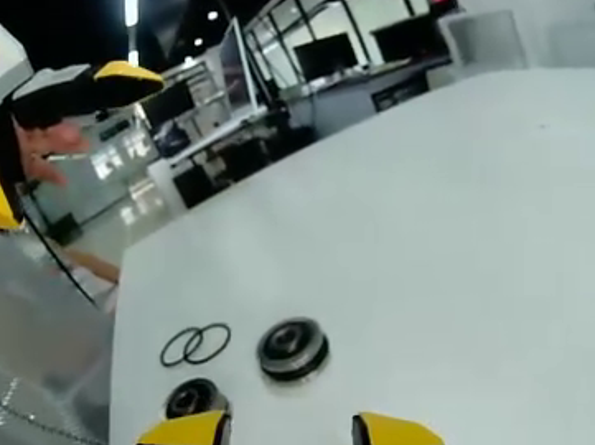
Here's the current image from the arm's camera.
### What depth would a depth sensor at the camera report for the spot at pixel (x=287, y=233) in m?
0.387 m.

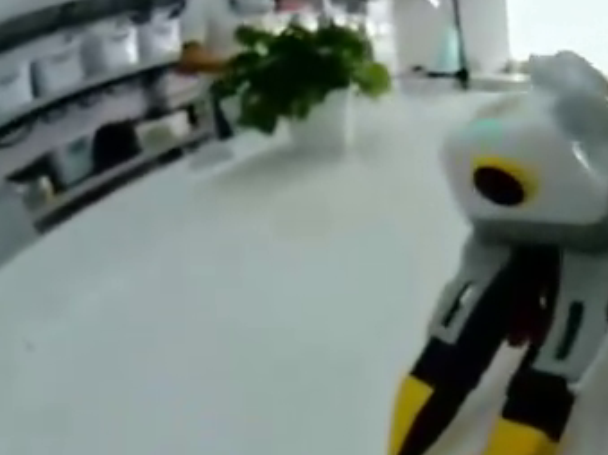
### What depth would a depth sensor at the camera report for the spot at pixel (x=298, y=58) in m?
0.680 m.

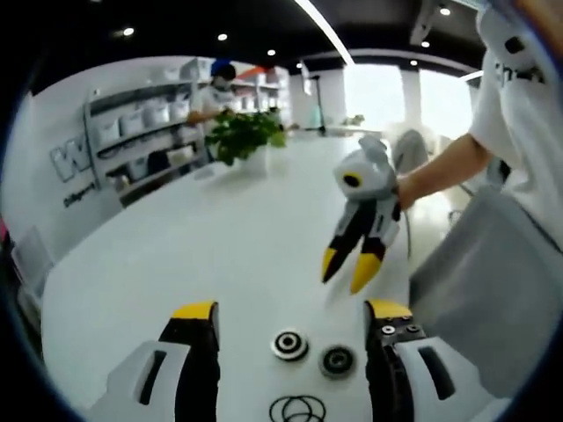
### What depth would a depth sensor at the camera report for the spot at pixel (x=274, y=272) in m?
0.307 m.

